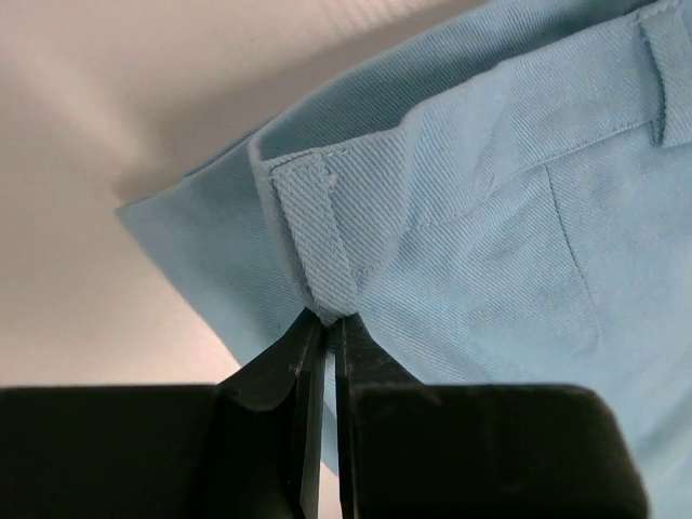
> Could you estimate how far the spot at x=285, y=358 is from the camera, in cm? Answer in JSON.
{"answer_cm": 9.3}
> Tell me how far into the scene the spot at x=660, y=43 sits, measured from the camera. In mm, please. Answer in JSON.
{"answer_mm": 178}
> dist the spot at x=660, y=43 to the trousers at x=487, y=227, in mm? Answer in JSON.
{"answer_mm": 104}
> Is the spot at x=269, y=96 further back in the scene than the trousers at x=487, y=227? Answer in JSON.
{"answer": false}
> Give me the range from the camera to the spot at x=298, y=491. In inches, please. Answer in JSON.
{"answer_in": 2.8}
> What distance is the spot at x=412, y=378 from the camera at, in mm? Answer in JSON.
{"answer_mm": 81}
